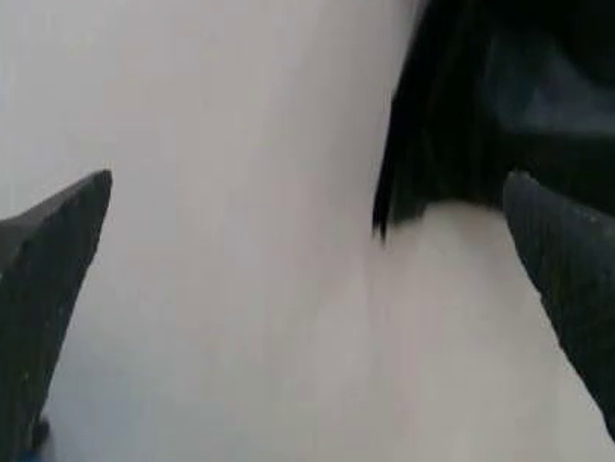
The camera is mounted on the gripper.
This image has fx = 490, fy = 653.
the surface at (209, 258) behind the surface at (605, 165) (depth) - 9.8 centimeters.
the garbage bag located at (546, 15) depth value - 42.6 centimeters.
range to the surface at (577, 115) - 43.1 centimeters.
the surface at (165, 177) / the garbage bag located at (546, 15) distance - 37.0 centimeters.
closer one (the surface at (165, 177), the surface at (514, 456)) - The surface at (165, 177).
